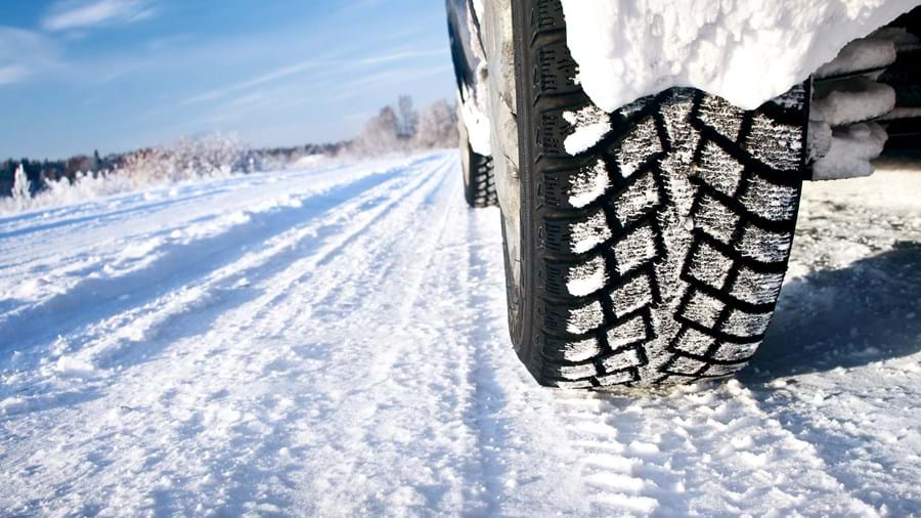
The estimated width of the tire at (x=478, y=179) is 0.7ft.
